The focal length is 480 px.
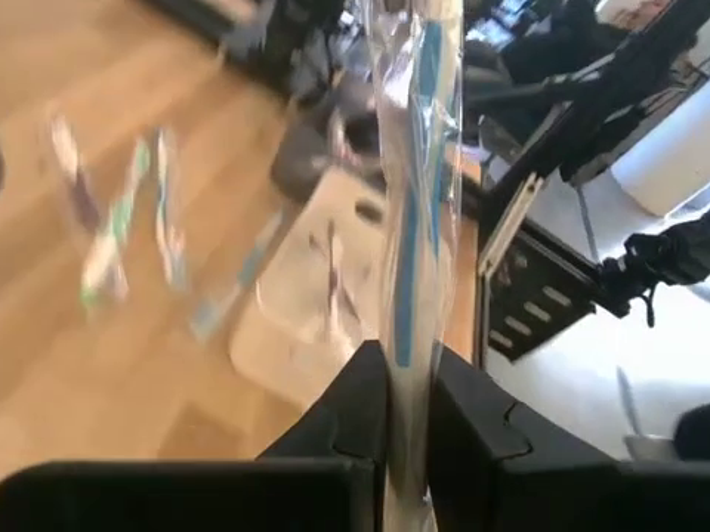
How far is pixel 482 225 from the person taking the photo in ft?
2.229

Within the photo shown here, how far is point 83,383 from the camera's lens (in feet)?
0.975

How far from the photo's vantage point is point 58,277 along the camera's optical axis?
13.04 inches

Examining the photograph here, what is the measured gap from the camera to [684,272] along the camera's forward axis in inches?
25.55

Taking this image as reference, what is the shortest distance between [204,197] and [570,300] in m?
0.558

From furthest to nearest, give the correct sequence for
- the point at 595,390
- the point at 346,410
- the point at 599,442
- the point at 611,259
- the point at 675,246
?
1. the point at 595,390
2. the point at 599,442
3. the point at 611,259
4. the point at 675,246
5. the point at 346,410

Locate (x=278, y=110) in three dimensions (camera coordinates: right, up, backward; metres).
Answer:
(-0.097, 0.198, -0.612)

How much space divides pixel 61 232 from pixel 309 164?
0.228m

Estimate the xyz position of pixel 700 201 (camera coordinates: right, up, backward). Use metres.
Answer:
(3.077, 0.572, -4.173)

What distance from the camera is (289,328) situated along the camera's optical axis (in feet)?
1.280

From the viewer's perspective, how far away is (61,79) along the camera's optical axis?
450 mm

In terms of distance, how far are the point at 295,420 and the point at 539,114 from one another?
0.476 meters

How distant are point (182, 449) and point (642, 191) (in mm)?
4737

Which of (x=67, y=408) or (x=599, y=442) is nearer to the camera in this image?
(x=67, y=408)

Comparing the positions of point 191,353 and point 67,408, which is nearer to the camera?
point 67,408

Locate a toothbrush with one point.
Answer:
[408,192]

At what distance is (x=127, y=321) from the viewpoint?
33.7 centimetres

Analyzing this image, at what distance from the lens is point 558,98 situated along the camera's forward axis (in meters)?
0.569
